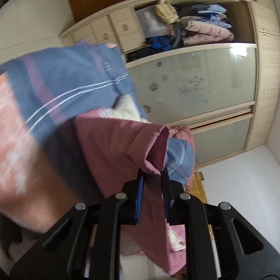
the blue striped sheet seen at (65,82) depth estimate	22 cm
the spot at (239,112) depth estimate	141 cm
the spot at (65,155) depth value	19 cm
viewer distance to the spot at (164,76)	114 cm
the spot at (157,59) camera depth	103 cm
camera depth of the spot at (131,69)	109 cm
